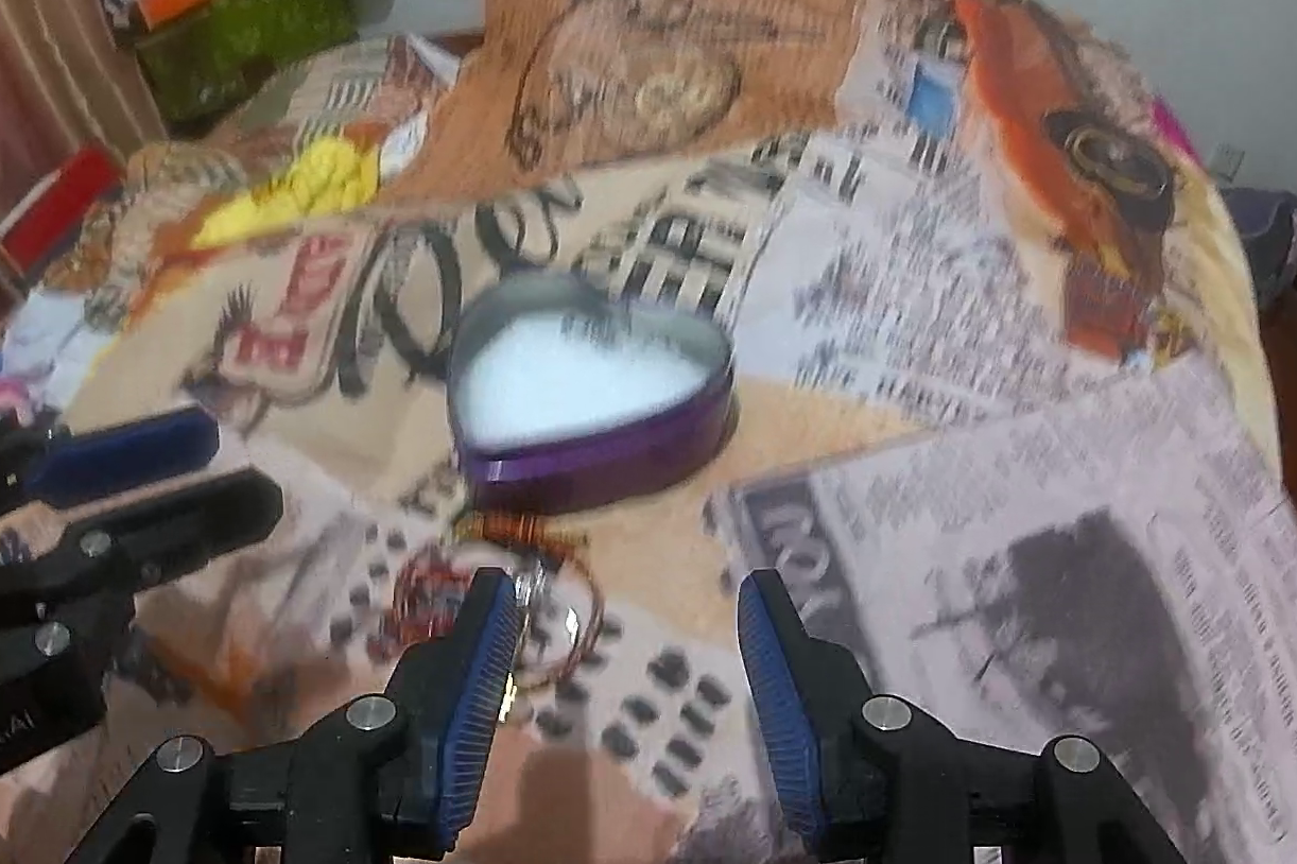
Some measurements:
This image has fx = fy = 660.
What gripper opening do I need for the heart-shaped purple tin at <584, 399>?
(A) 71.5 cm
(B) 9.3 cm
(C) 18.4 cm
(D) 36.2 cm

(B)

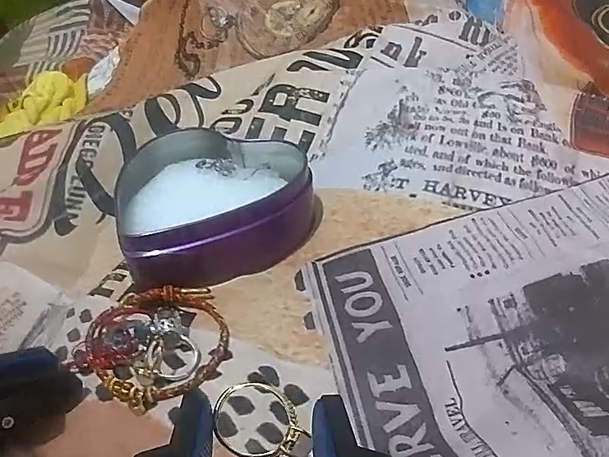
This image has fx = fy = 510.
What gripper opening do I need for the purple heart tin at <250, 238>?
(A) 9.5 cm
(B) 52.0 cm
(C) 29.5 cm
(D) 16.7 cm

(A)

